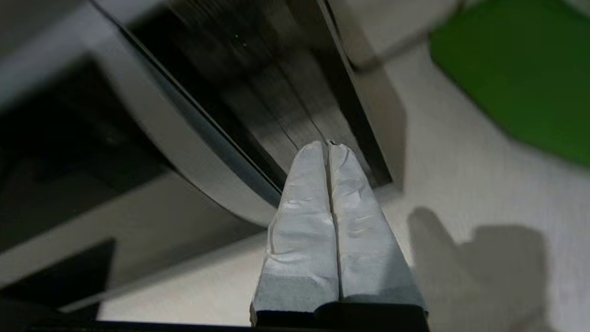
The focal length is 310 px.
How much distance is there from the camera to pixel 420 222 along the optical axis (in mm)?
320

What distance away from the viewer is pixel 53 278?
352mm

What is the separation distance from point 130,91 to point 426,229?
28.4 centimetres

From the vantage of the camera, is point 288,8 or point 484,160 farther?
point 484,160

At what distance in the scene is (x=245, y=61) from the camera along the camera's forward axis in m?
0.185

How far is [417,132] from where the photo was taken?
0.382 metres

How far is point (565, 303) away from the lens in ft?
0.785

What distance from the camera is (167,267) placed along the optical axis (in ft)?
1.270

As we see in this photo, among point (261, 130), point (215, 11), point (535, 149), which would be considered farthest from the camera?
point (535, 149)

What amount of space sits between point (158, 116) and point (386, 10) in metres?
0.445

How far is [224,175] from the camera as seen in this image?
0.230 meters

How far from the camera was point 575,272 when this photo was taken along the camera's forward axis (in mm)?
247

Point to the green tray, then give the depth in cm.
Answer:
(526, 76), 34.8 cm

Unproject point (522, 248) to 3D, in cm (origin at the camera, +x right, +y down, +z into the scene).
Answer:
(19.8, 7.2, 27.0)

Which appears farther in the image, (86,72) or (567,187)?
(567,187)

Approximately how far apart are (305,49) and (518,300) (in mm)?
259

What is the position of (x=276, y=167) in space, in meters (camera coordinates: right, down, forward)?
(-0.015, 0.001, 0.255)

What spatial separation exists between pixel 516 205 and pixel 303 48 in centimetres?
25.3
